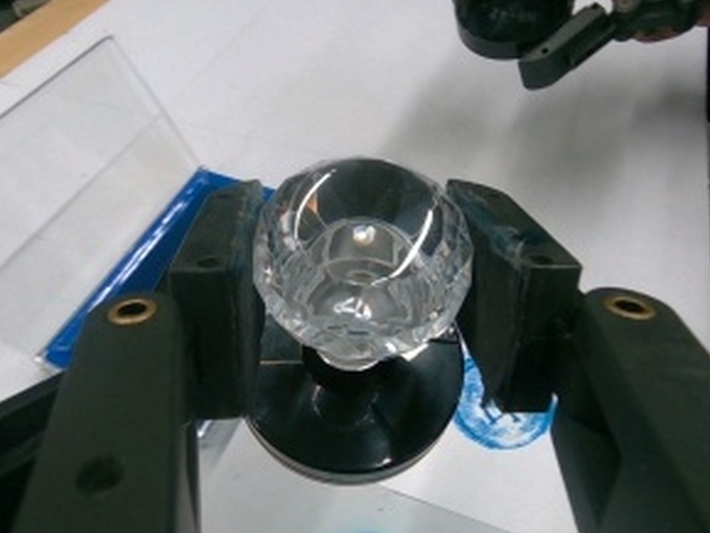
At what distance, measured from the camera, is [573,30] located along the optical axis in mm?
234

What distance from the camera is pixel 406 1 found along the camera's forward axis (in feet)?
1.508

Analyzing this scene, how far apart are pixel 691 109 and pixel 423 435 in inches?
13.84

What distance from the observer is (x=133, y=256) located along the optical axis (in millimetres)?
260

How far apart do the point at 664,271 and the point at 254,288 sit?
25.0 cm

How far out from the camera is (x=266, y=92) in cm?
37.8

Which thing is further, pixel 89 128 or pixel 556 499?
pixel 89 128

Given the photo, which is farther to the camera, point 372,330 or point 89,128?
point 89,128

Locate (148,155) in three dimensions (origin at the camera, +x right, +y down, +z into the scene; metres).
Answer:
(-0.110, -0.059, 0.276)

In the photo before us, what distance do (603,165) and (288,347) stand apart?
0.908 ft

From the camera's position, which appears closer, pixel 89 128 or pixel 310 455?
pixel 310 455

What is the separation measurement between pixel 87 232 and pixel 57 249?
0.017 meters

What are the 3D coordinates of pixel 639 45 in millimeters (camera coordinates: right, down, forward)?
(215, -168, 410)

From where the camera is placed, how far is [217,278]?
0.257 feet

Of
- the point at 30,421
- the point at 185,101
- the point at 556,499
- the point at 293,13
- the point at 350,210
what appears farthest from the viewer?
the point at 293,13

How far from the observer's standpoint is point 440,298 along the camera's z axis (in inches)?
3.61

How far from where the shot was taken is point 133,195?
10.81 inches

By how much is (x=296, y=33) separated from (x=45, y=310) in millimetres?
302

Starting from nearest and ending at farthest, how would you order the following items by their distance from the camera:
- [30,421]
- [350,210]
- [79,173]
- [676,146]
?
[30,421] < [350,210] < [79,173] < [676,146]

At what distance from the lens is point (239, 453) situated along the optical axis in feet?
0.706

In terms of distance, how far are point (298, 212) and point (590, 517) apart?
0.066 metres

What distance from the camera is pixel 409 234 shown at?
0.318ft

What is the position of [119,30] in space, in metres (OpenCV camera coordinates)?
(-0.202, -0.202, 0.439)
